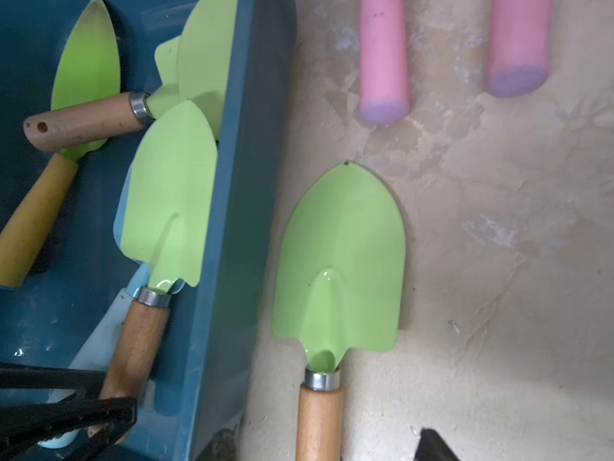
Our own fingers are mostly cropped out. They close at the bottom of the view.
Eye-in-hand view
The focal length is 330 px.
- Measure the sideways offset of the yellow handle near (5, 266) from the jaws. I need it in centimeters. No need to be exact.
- Should be 24 cm to the left.
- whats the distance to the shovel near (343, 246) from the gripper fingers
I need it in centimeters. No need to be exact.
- It's 10 cm.
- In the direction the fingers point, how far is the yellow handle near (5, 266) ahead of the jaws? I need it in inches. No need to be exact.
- Close to 6 in.
